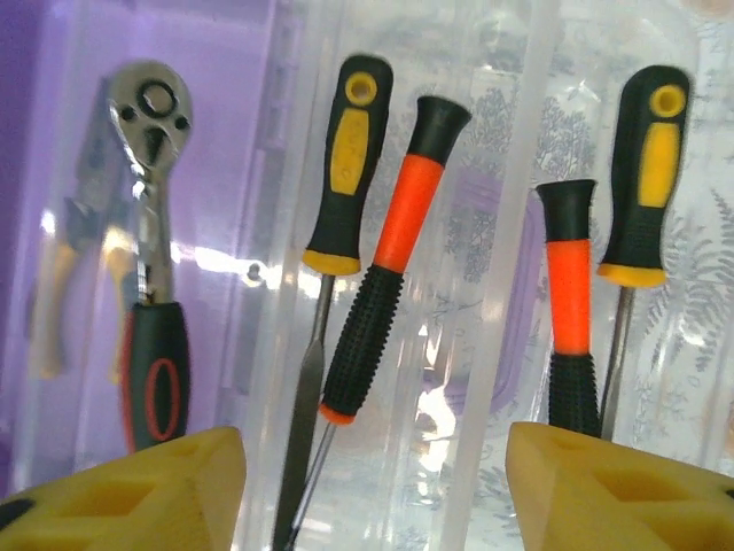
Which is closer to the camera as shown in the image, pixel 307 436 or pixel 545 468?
pixel 545 468

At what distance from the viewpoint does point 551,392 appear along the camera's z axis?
13.1cm

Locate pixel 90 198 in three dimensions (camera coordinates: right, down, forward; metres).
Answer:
(-0.151, -0.041, 0.238)

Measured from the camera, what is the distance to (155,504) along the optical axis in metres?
0.062

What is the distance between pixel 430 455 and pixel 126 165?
0.204 meters

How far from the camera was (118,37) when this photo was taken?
23.8 cm

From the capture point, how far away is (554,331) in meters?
0.130

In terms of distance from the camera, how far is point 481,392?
0.246 metres

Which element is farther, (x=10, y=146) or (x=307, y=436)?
(x=10, y=146)

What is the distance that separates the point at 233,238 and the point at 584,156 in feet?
0.638

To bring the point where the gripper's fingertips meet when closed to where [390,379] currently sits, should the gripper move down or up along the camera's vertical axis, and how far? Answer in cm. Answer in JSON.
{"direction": "down", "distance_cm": 2.2}

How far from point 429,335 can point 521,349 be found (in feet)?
0.167

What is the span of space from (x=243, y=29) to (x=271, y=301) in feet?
0.479

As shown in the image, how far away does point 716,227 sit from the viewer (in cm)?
24.0

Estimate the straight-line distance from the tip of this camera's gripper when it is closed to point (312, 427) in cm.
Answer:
3.9

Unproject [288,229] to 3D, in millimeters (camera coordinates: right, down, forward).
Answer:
(-44, -25, 244)

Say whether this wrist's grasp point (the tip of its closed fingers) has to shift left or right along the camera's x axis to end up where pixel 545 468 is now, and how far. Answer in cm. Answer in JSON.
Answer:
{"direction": "right", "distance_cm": 2.8}

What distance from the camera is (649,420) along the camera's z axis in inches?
9.65

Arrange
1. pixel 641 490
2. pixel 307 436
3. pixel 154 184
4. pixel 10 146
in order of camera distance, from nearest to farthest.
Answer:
1. pixel 641 490
2. pixel 307 436
3. pixel 154 184
4. pixel 10 146

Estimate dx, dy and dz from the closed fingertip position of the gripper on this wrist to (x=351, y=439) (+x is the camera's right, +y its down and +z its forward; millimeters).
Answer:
(-12, 55, 155)

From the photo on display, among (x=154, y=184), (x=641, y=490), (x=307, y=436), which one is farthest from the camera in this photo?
(x=154, y=184)

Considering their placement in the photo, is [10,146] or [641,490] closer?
[641,490]

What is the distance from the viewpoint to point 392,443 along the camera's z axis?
0.814ft

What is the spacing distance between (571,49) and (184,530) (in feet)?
0.884

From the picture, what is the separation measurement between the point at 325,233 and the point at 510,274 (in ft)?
0.491

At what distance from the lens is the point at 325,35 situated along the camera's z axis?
0.239 metres

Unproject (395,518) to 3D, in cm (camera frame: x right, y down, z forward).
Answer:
(1.4, 13.6, 25.0)
